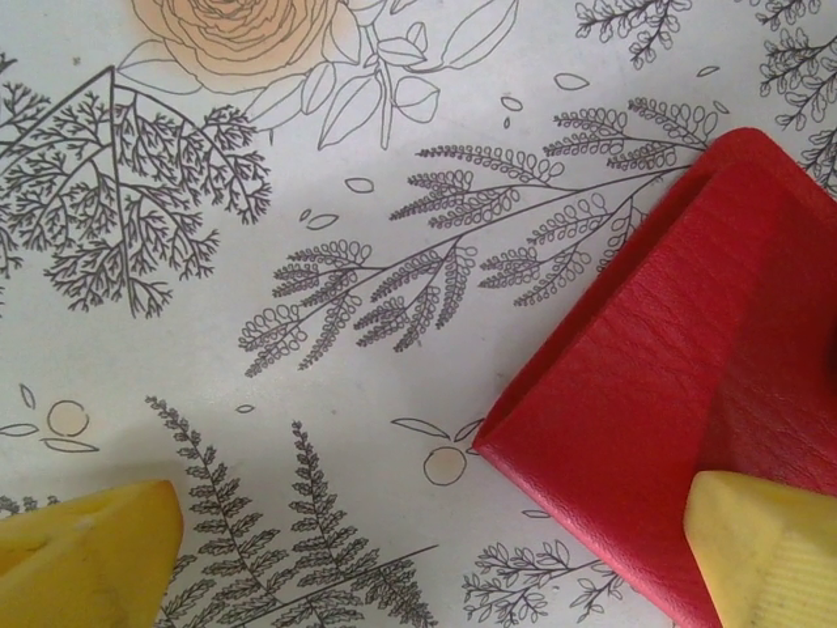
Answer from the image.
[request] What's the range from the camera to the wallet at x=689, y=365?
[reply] 0.090 metres
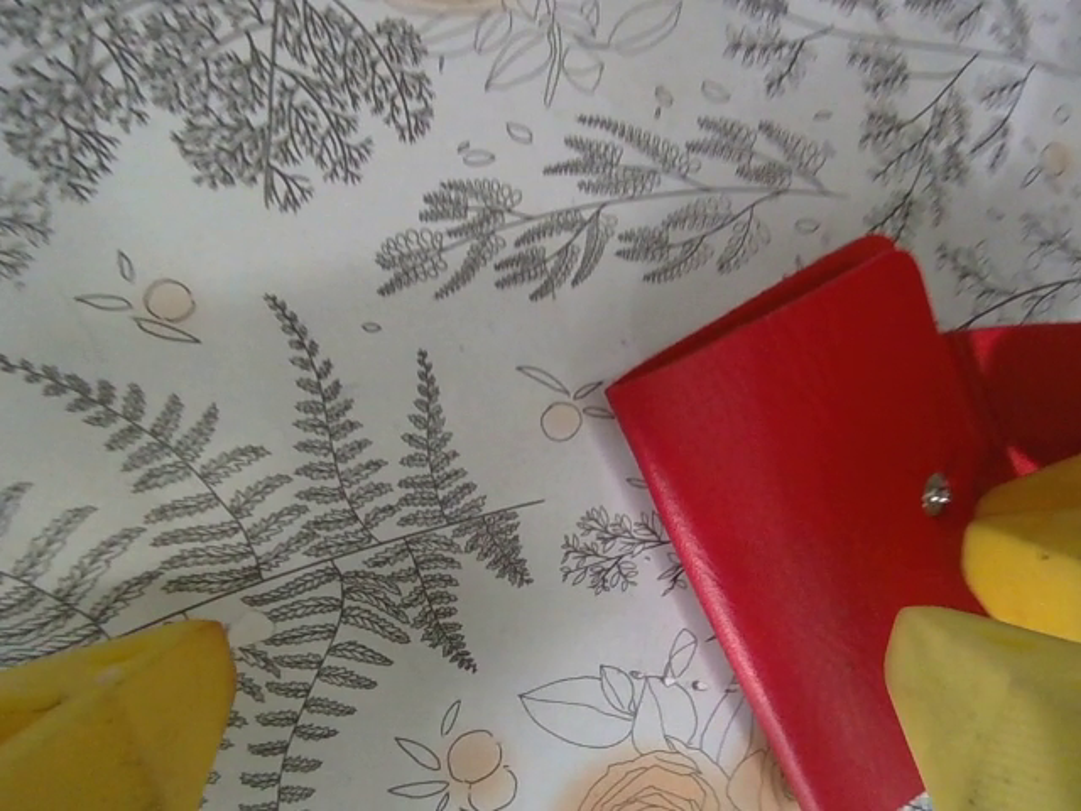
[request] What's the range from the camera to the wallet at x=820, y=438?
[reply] 0.132 metres
